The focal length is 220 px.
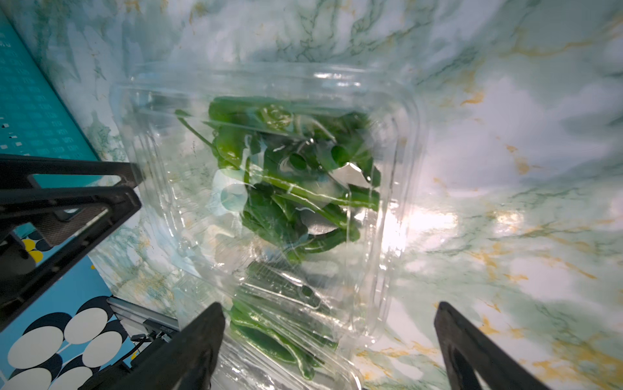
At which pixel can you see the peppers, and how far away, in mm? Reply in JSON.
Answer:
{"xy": [286, 175], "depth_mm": 151}

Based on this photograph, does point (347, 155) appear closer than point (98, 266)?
Yes

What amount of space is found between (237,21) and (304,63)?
0.057 metres

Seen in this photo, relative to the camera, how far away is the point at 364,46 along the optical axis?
0.404ft

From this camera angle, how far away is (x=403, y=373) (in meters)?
0.199

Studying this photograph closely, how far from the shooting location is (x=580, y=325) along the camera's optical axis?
0.128 m

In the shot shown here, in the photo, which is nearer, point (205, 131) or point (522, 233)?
point (522, 233)

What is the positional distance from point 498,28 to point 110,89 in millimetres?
329

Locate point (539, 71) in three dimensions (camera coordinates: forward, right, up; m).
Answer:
(0.099, 0.099, 0.051)

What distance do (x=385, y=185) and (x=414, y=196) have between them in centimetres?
1.9

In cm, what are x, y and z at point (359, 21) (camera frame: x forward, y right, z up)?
(12.0, 2.0, 8.7)

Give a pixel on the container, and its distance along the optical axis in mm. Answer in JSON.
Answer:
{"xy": [269, 202], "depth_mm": 169}

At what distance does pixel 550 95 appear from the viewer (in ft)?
0.330

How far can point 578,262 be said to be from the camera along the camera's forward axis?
0.118 meters

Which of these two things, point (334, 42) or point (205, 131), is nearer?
point (334, 42)

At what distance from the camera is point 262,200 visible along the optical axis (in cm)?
17.1

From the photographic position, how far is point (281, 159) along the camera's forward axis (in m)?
0.151

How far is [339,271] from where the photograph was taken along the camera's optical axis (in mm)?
186
